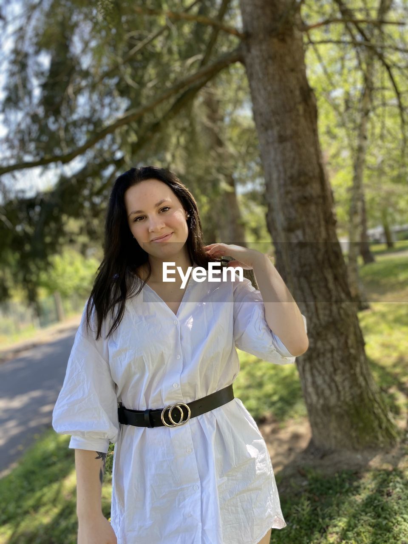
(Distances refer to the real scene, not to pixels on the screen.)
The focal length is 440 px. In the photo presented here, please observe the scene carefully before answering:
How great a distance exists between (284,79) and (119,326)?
2.18 m

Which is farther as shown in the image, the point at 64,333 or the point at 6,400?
the point at 64,333

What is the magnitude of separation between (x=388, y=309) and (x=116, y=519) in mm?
7055

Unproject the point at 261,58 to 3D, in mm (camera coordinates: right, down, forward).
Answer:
(380, -1405, 2904)

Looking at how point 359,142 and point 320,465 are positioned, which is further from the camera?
point 359,142

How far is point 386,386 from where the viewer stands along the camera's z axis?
4168 millimetres

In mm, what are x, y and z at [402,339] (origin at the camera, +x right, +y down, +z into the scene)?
(2555, 874, 5676)

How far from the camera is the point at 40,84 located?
4582 millimetres

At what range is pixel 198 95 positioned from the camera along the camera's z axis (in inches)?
202

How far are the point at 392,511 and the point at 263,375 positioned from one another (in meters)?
3.37

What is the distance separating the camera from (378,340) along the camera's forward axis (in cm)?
586

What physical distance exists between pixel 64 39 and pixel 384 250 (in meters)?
17.9

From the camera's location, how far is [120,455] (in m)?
1.49

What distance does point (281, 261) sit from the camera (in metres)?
3.01

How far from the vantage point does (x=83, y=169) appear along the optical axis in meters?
4.07

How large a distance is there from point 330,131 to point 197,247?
8.96 metres

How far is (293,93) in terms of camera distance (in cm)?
286

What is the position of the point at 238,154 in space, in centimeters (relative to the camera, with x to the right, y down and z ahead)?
(65, -221, 830)

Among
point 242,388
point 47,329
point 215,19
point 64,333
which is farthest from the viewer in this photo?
point 47,329

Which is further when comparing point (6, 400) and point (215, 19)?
point (6, 400)

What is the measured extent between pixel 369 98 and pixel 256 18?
1.87 m

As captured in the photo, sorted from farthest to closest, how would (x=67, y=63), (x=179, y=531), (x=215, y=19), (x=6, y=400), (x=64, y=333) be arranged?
1. (x=64, y=333)
2. (x=6, y=400)
3. (x=67, y=63)
4. (x=215, y=19)
5. (x=179, y=531)

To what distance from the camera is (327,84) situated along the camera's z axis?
7191mm
